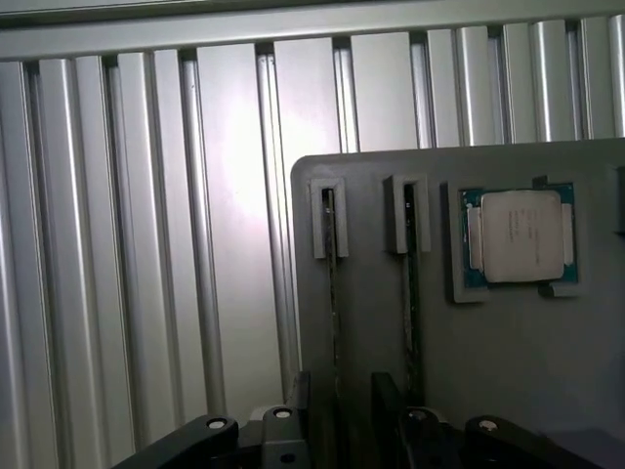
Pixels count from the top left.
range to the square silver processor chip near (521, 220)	176 millimeters
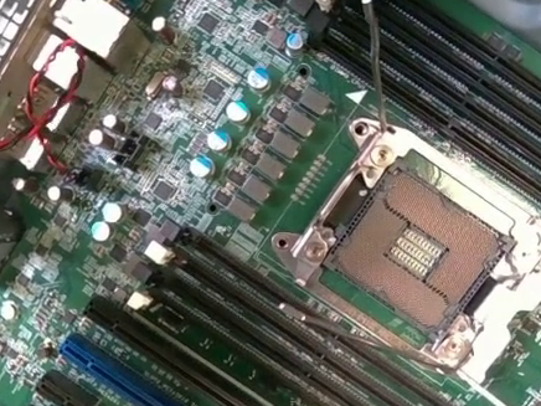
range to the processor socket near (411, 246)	202 millimeters
